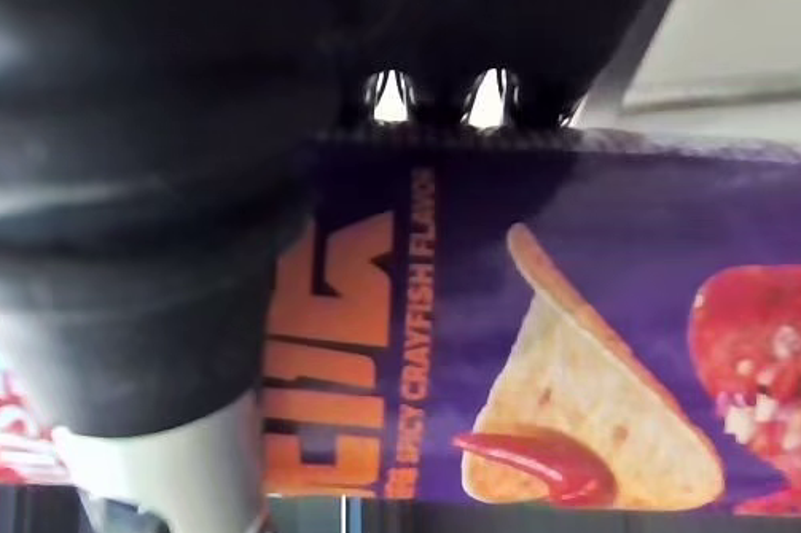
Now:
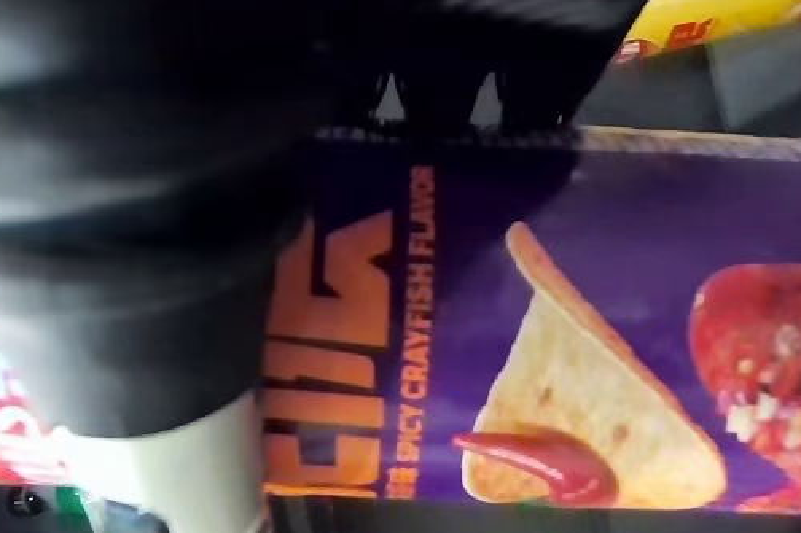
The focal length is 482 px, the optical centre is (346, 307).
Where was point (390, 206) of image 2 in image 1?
moved
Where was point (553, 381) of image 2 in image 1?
moved
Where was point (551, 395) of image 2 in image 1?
moved
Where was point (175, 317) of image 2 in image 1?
on the gripper
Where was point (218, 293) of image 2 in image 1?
on the gripper
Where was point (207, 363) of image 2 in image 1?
on the gripper
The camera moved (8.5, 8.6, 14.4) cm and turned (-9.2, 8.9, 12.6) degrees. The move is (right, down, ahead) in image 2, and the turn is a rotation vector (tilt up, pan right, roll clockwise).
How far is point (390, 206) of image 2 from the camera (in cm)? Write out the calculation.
Same point in image 1: it moved, so can't triangulate
Depth by eye ≈ 7.2 cm
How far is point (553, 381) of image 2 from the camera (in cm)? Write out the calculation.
Same point in image 1: it moved, so can't triangulate
Depth by eye ≈ 7.7 cm
